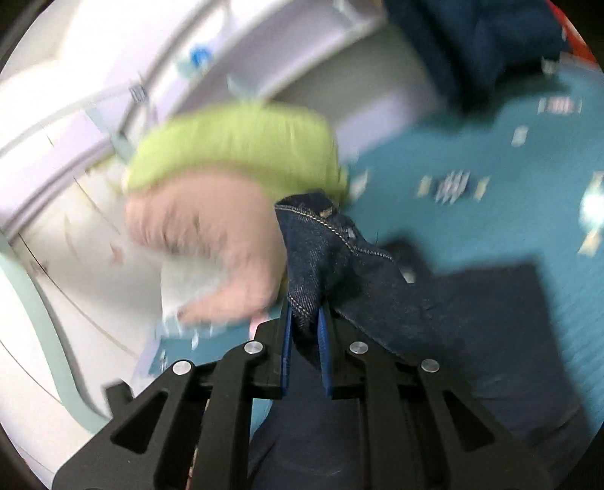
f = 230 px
Find the bedspread. Give the pixel, then the depth in cm. Format: JSON
Answer: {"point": [491, 170], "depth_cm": 39.0}
Point to the duvet. Format: JSON
Answer: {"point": [234, 151]}
